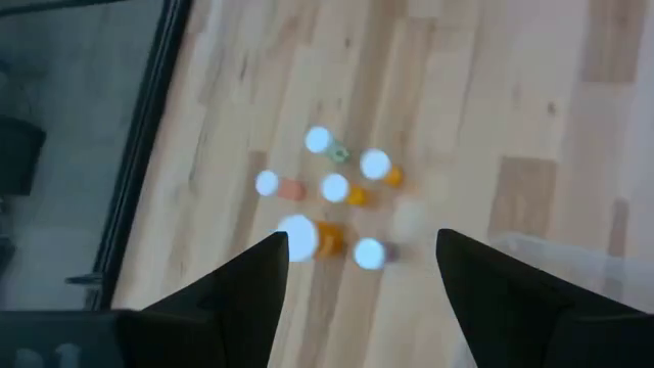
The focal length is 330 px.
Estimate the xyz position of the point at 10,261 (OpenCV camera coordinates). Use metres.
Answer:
(-2.190, 0.505, 2.250)

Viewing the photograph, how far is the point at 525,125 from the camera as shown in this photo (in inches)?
12.09

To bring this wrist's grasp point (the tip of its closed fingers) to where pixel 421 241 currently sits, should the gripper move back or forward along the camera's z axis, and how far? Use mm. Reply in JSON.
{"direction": "forward", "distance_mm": 221}

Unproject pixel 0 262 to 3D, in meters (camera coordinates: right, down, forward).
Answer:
(-2.294, 0.519, 2.286)

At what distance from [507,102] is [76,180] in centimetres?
252.5

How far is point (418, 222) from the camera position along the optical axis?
0.335 metres

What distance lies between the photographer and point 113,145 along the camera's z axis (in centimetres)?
200.0

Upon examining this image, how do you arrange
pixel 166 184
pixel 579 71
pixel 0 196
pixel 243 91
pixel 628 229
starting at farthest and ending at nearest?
pixel 0 196 → pixel 166 184 → pixel 243 91 → pixel 579 71 → pixel 628 229

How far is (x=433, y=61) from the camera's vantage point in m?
0.354

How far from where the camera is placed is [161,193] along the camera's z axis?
1.636 ft

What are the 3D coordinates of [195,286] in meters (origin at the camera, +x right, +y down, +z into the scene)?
(-0.028, 0.021, 0.068)

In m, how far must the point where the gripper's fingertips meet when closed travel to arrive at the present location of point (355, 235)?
0.254

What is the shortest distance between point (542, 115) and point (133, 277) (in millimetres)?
566

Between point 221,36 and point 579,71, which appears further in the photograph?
point 221,36

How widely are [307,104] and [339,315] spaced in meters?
0.251

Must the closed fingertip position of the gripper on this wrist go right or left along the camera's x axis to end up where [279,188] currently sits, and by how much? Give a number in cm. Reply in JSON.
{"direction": "left", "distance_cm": 6.3}

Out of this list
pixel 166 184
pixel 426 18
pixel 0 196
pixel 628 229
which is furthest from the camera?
pixel 0 196

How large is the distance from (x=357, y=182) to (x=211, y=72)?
29.7cm

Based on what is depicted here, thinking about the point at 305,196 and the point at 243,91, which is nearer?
the point at 305,196

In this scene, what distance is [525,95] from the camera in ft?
1.021

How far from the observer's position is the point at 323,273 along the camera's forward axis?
0.370 meters

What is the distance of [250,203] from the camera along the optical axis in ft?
1.399

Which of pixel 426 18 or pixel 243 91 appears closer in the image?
pixel 426 18

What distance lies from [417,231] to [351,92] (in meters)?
0.178

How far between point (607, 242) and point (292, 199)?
12.00 inches

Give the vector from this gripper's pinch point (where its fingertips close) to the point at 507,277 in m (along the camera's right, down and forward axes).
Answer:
(0.027, 0.000, -0.040)

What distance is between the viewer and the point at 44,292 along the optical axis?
2.036m
